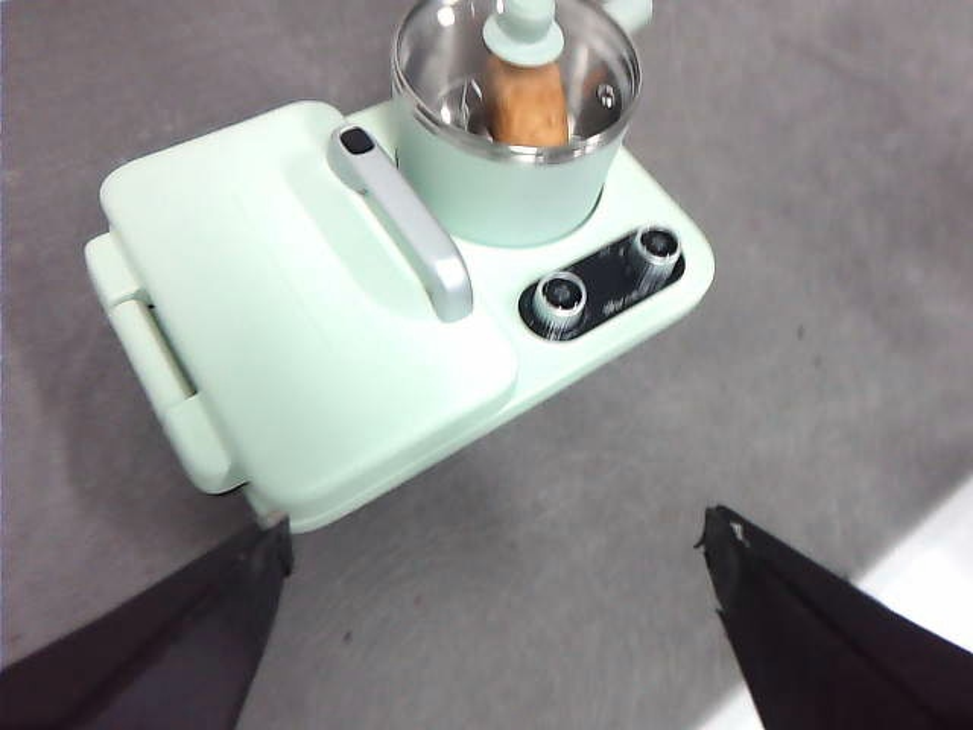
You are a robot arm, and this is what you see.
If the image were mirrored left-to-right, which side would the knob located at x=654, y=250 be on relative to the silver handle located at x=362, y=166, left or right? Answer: Left
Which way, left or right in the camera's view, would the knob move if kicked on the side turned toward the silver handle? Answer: Right
